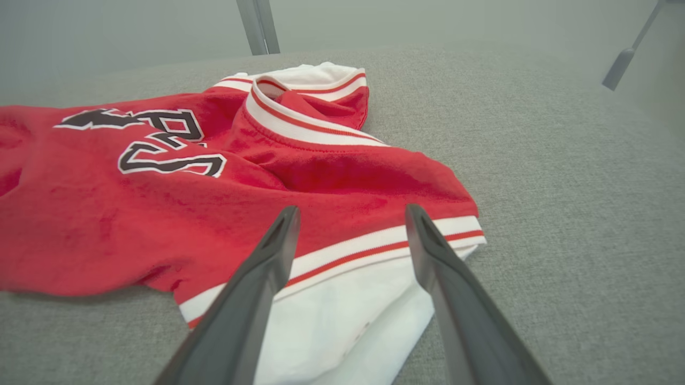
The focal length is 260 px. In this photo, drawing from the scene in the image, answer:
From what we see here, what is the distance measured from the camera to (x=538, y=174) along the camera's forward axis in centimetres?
18.4

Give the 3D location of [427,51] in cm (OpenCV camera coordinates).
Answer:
(11.1, -17.9, 33.3)

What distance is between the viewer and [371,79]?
0.281 meters

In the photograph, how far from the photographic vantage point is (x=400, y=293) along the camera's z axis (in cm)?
13.4

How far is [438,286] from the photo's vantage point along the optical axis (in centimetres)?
7.6

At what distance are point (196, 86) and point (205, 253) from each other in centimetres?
23.4

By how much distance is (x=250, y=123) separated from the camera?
18.7 centimetres

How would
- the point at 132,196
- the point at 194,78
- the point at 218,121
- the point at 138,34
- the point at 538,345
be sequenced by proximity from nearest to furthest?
1. the point at 538,345
2. the point at 132,196
3. the point at 218,121
4. the point at 194,78
5. the point at 138,34

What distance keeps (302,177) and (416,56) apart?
0.246 m

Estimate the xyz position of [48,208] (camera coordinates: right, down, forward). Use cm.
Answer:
(-18.2, 1.1, 15.5)

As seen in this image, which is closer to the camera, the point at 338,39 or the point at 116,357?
the point at 116,357

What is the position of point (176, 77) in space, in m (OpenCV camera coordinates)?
(-0.207, -0.144, 0.326)

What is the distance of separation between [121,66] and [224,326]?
0.807 m

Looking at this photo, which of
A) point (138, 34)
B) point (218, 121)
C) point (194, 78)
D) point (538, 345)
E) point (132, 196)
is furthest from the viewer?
point (138, 34)

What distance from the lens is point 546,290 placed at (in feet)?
0.444

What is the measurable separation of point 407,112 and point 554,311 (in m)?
0.177

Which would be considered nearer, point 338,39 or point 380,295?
point 380,295

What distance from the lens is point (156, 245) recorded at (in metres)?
0.150

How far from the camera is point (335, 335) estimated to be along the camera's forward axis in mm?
125

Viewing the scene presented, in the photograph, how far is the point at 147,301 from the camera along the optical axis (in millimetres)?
142

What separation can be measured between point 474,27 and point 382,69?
46.7 cm

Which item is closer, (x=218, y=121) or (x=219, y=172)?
(x=219, y=172)

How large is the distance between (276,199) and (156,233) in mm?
73
